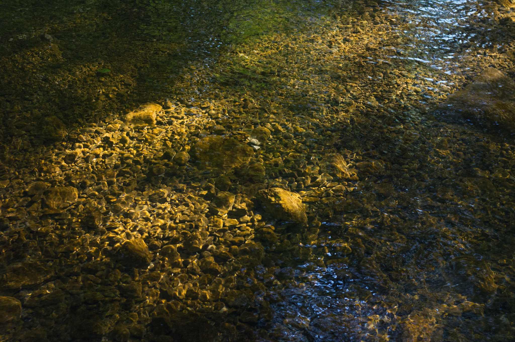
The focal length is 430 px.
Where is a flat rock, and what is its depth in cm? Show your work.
Pixel: (221, 152)
Edge pixels: (193, 151), (254, 153)
Apparent span = √((254 − 193)² + (153 − 151)²) = 61 px
Physical span ≈ 35.8 cm
Depth = focal length × physical span ÷ apparent span = 430 × 35.8 ÷ 61 = 252.4 cm
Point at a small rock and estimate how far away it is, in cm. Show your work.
Pixel: (283, 205)
Edge pixels: (257, 191), (307, 217)
Apparent span = √((307 − 257)² + (217 − 191)²) = 56 px
Physical span ≈ 29.2 cm
Depth = focal length × physical span ÷ apparent span = 430 × 29.2 ÷ 56 = 224.2 cm
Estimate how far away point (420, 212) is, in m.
2.228
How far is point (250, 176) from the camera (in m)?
2.392
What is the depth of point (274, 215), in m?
2.203
